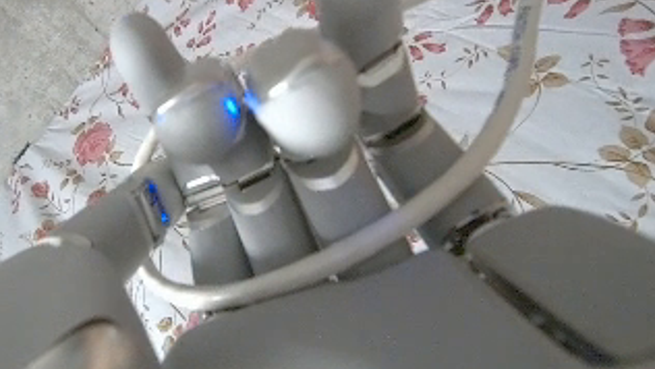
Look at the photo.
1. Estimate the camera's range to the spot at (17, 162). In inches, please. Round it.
roughly 30 inches
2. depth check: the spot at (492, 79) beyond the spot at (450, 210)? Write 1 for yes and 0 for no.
1
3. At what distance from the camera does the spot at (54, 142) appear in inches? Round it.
roughly 29 inches
